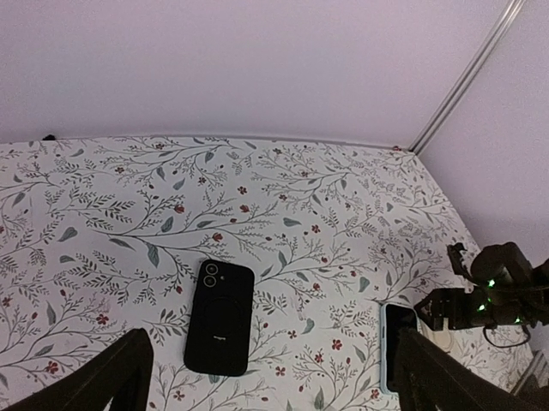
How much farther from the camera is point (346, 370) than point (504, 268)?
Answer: ~0.080 m
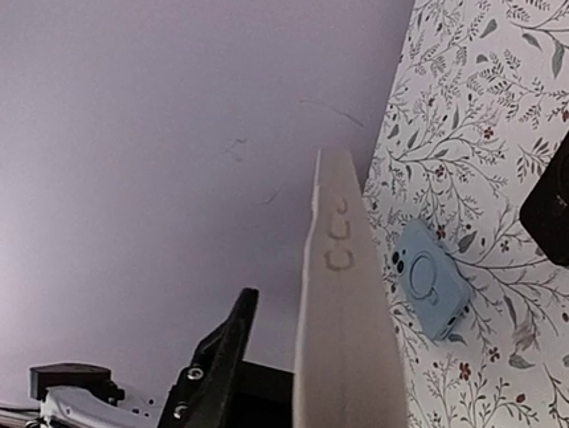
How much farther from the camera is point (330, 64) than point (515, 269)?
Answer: ~0.348 m
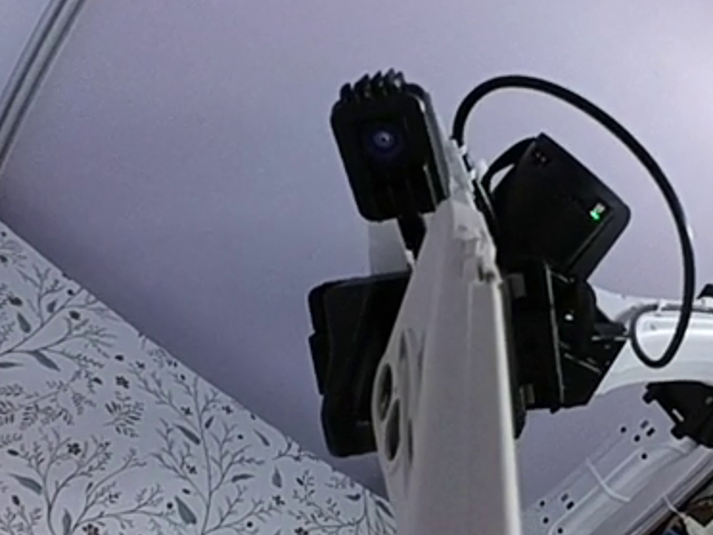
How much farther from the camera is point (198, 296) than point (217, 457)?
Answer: ~0.128 m
